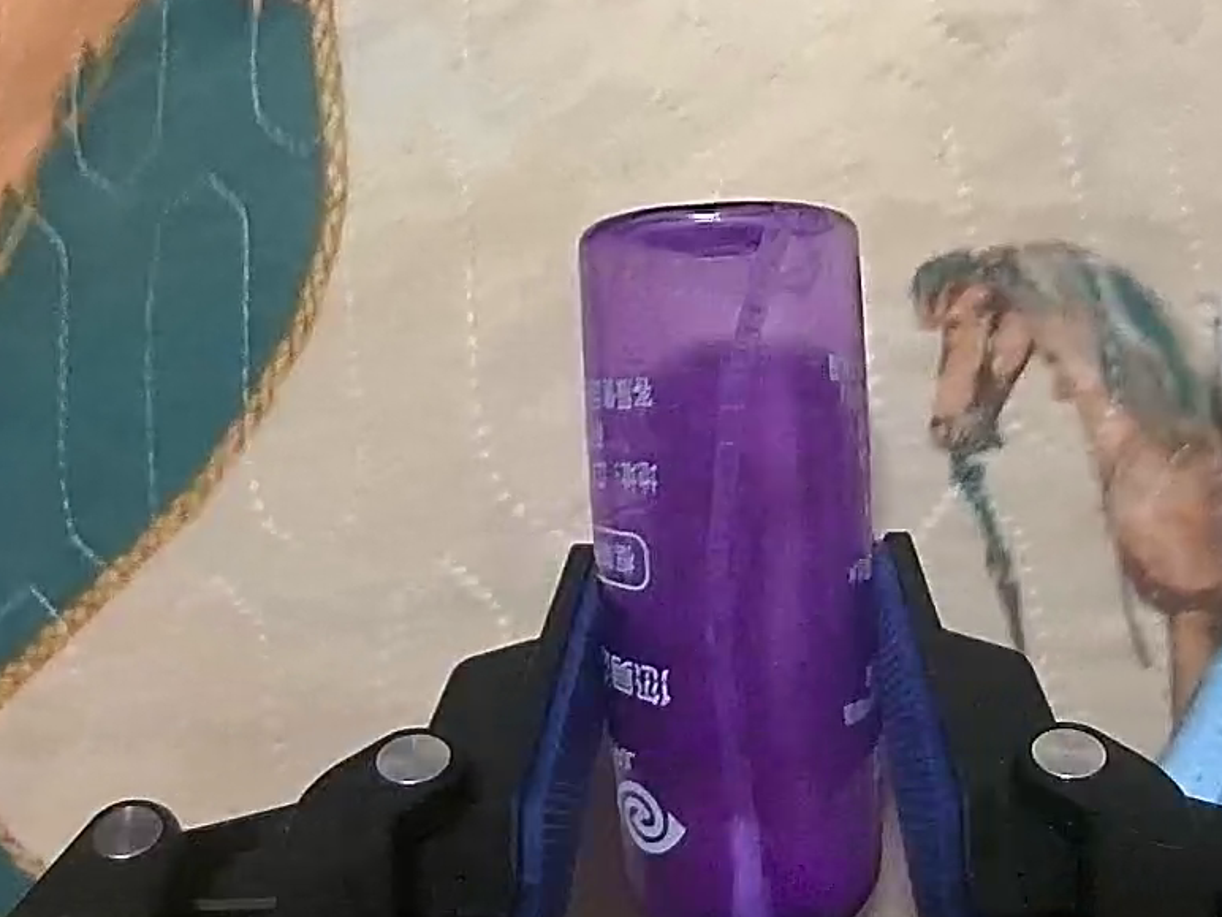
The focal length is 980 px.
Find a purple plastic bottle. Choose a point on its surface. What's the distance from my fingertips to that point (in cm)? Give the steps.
Where the fingertips would meet: at (745, 586), depth ≈ 13.1 cm
Purple plastic bottle: at (724, 312), depth ≈ 10.1 cm
Ahead = object depth − fingertip depth = 10.1 − 13.1 = -3.0 cm
Right of the fingertips ≈ -0.2 cm
Down from the fingertips ≈ -3.7 cm
Distance = √(ahead² + right² + down²) = √((-3.0)² + (-0.2)² + (-3.7)²) = 4.8 cm
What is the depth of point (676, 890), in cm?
10.2
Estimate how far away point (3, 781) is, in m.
0.117
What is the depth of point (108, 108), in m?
0.145
